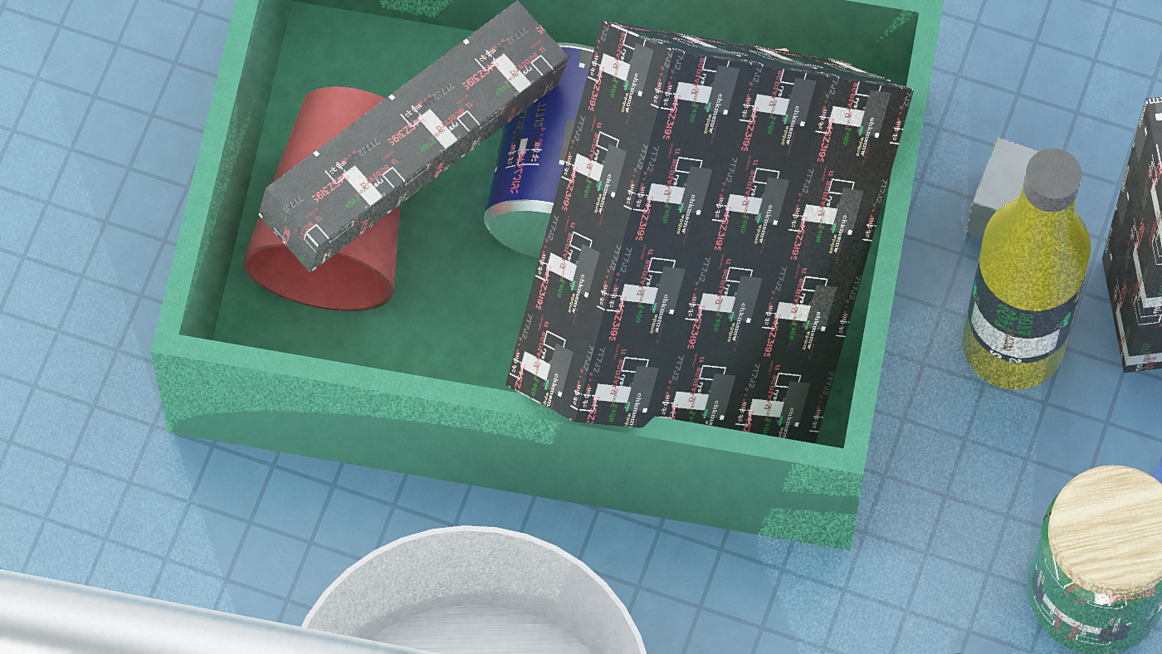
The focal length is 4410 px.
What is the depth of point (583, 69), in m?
2.56
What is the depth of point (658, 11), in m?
2.59
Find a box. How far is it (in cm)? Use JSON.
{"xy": [707, 234], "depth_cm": 241.1}
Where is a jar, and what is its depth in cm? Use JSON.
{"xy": [1100, 561], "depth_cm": 240.8}
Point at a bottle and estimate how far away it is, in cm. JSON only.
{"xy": [1029, 277], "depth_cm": 242.9}
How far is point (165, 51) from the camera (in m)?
2.65
